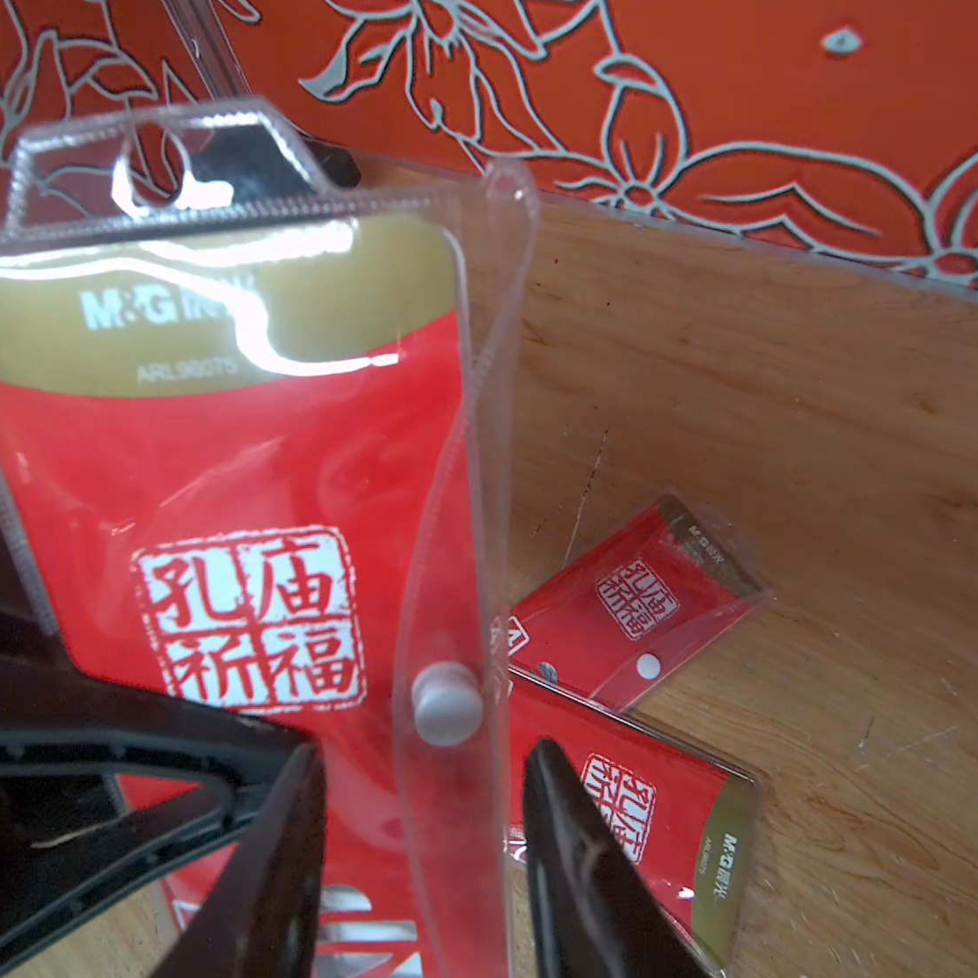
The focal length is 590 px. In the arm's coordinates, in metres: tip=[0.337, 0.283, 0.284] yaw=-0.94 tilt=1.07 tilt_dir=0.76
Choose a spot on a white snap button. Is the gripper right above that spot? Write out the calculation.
White snap button: pixel (448, 699)
Where the gripper would land: (454, 788)
Offset right in the image ≈ 0.002 m
Offset up in the image ≈ 0.012 m
Image right, in the arm's axes = (cos(yaw), sin(yaw)) = (cos(-0.94), sin(-0.94)) = (0.590, -0.808)
Image up, in the arm's axes = (-sin(yaw), cos(yaw)) = (0.808, 0.590)
Move = offset right * image right + offset up * image up = 0.002 * (0.590, -0.808) + 0.012 * (0.808, 0.590) = (0.011, 0.005) m
Goal = tip + move = (0.337, 0.283) + (0.011, 0.005) = (0.348, 0.288) m
Length of the move = sqrt(0.011^2 + 0.005^2) = 0.012 m
Lined up (within 0.02 m)? 0.012 < 0.02, so yes
